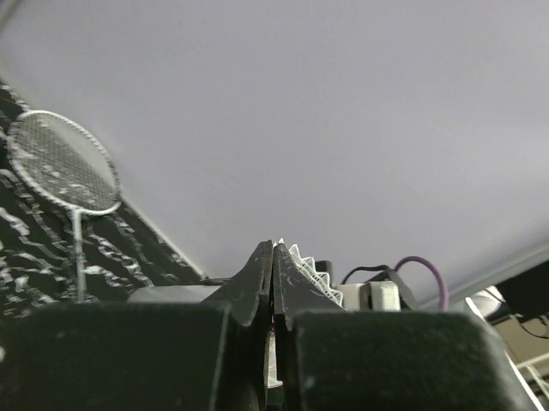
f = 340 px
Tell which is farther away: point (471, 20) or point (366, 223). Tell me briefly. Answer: Between point (471, 20) and point (366, 223), the one lying at greater depth is point (366, 223).
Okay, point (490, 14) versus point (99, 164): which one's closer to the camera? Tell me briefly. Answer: Of point (99, 164) and point (490, 14), the one nearer the lens is point (490, 14).
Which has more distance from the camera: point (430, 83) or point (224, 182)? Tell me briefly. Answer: Comparing how far point (224, 182) and point (430, 83) are from the camera, the farther is point (224, 182).
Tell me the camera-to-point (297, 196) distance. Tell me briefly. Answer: Point (297, 196) lies at roughly 72.5 centimetres from the camera.
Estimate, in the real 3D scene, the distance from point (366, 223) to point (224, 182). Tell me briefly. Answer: The vector from point (366, 223) to point (224, 182) has a length of 32.5 centimetres.
